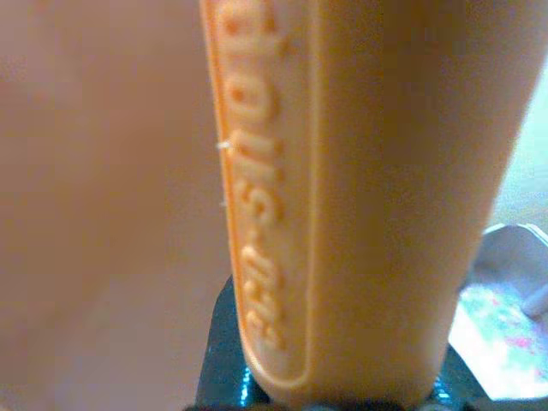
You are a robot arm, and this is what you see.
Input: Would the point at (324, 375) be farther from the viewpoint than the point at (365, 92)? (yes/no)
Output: Yes
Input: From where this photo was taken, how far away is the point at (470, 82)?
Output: 39 millimetres
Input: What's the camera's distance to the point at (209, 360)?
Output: 71 millimetres
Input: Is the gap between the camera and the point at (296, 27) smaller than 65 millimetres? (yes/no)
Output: Yes
